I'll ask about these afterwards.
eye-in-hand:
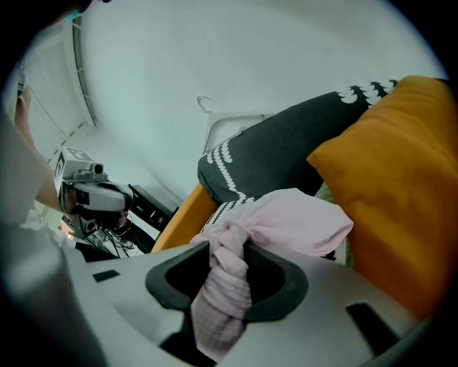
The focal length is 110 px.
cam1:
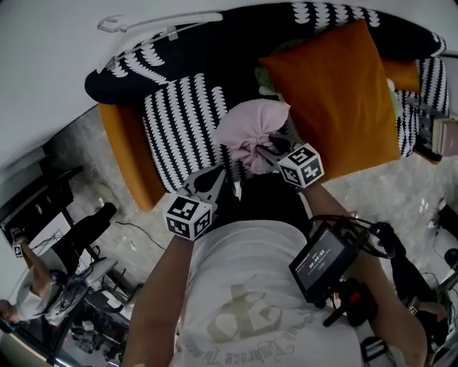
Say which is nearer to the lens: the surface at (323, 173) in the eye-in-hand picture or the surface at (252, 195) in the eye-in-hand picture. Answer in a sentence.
The closer one is the surface at (323, 173) in the eye-in-hand picture.

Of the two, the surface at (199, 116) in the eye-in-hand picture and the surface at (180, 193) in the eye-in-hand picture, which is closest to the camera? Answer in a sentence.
Pretty sure it's the surface at (199, 116) in the eye-in-hand picture.

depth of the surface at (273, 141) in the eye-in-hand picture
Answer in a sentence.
That's 32.5cm.

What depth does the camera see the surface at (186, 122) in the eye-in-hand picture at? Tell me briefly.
49.5cm, roughly.

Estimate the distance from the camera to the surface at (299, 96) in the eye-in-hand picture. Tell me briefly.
Maybe 23.0cm.

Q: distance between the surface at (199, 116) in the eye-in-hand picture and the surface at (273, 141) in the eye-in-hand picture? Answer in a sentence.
That's roughly 34.9cm.

